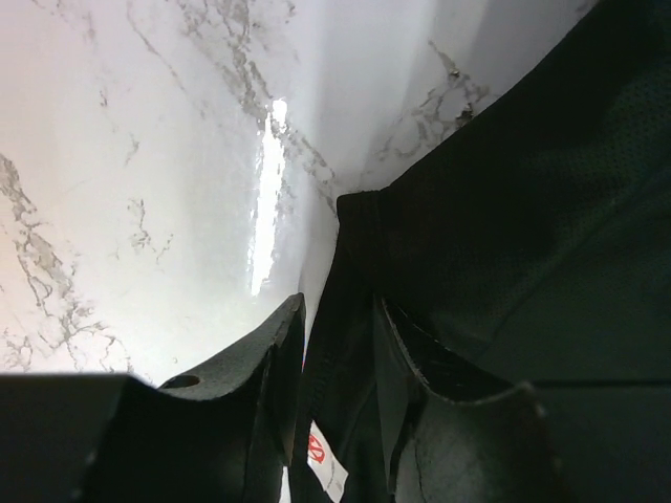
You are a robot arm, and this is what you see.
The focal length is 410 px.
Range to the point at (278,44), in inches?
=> 4.7
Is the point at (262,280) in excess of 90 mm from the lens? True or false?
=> true
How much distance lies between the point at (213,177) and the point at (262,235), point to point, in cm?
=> 2.6
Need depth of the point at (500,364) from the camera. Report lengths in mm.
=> 155
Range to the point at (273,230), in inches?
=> 5.7
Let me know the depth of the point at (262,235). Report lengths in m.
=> 0.146
